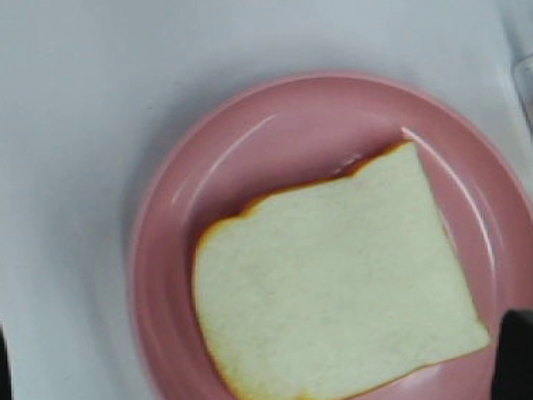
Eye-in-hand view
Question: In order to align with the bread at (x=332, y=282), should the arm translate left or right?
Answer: right

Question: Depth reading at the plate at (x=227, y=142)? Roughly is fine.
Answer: 0.34 m

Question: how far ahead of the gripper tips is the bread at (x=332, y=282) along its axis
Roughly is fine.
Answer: 0.19 m

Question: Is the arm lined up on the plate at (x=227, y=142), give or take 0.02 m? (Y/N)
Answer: N

